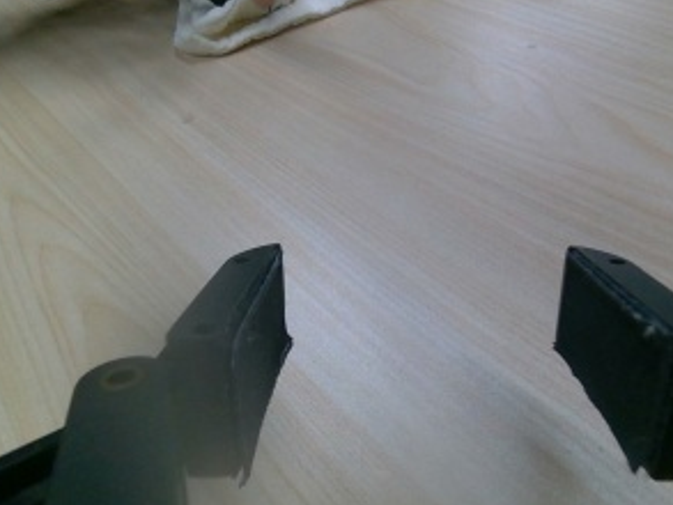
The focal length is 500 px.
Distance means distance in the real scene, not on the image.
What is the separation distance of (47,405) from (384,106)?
0.164m

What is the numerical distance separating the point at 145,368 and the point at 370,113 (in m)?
0.166

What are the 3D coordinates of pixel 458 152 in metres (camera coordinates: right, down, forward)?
(0.047, -0.038, 0.188)

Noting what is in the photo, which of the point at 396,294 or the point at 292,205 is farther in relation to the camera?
the point at 292,205

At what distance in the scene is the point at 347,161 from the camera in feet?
0.648

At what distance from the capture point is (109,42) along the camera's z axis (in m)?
0.299

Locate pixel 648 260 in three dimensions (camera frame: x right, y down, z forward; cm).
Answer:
(9.5, 0.2, 14.4)

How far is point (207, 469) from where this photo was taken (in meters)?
0.074

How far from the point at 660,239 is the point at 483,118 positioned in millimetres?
82

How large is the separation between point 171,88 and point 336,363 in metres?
0.178

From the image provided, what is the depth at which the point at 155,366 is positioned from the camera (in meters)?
0.070

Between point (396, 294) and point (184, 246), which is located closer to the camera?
point (396, 294)

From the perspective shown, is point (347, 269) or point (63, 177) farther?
point (63, 177)

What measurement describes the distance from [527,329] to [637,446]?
0.227 ft

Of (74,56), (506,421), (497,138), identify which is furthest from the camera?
(74,56)

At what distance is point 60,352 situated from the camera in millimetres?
173

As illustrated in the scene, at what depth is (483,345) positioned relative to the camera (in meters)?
0.141

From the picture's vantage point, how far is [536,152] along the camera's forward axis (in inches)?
7.05

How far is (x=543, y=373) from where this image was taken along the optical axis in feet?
0.434

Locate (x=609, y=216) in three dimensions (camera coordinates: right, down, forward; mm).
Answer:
(90, -12, 156)

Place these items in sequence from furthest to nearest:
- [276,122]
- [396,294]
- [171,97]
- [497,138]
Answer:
[171,97] → [276,122] → [497,138] → [396,294]

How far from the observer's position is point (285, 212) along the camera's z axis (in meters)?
0.188

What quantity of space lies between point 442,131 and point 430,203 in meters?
0.038
